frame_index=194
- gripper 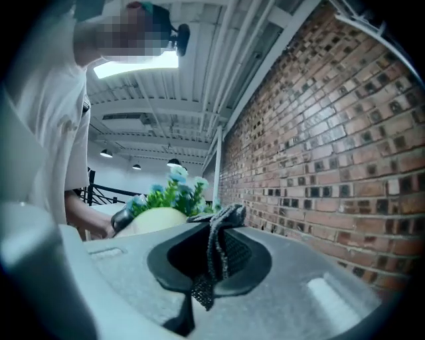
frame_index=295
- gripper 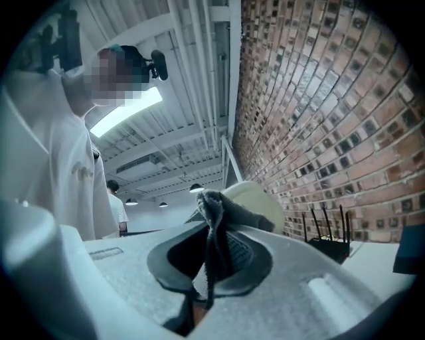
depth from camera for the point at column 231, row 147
2.11 m
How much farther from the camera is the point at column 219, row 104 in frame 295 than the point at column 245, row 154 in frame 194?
0.71 m
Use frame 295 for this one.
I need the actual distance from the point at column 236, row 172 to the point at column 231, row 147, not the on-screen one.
0.64 m
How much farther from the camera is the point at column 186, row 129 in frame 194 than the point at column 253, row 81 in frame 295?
2.00 m
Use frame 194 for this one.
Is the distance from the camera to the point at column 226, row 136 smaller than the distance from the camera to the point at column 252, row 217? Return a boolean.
false
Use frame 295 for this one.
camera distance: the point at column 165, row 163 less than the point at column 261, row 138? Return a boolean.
false
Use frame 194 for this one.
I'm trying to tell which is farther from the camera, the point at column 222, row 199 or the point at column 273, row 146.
the point at column 222, row 199
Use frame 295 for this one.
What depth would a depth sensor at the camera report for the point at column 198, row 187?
3.20 m
